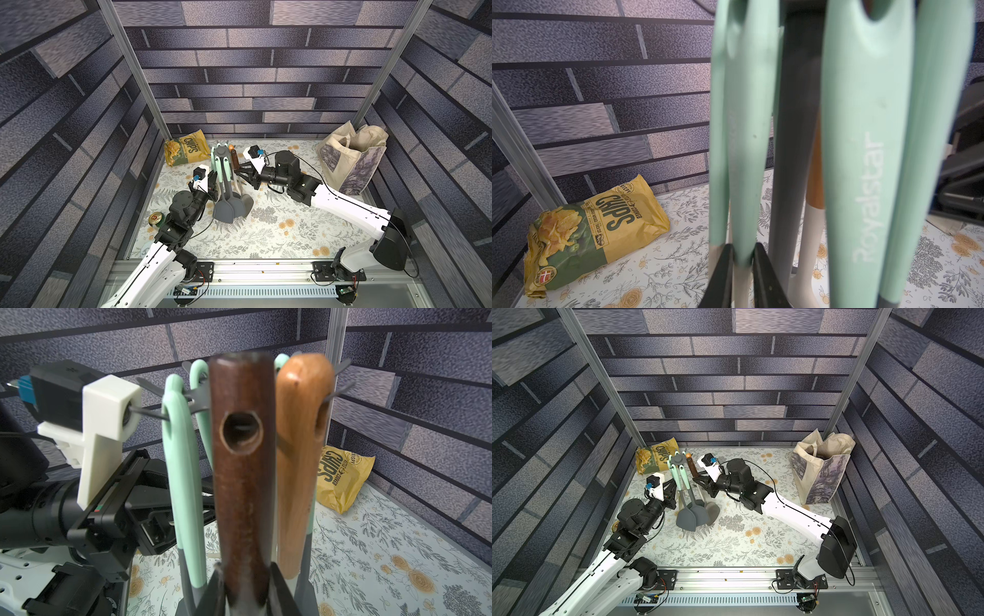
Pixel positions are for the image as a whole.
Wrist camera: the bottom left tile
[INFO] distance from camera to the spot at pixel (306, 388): 6.1 centimetres
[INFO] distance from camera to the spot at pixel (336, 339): 58.6 centimetres
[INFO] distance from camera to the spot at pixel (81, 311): 36.8 centimetres
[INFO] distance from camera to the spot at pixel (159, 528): 16.1 centimetres
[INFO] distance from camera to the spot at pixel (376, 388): 52.8 centimetres
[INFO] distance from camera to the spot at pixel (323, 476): 52.9 centimetres
